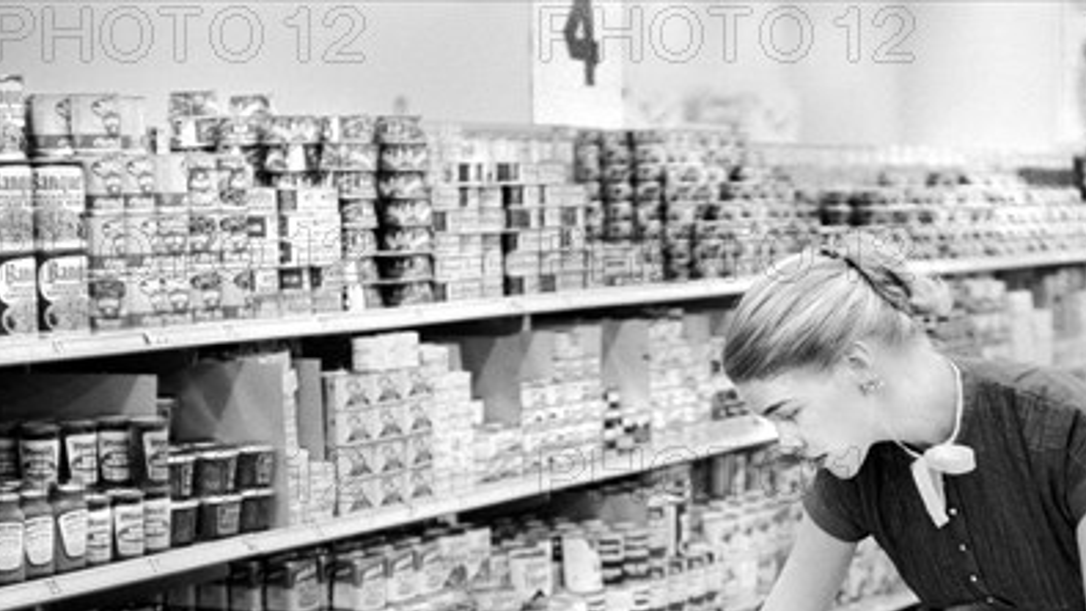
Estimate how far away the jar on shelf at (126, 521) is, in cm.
353.4
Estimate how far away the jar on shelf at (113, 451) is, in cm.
357.6
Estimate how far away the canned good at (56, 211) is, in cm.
335.2
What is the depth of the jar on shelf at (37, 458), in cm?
345.1
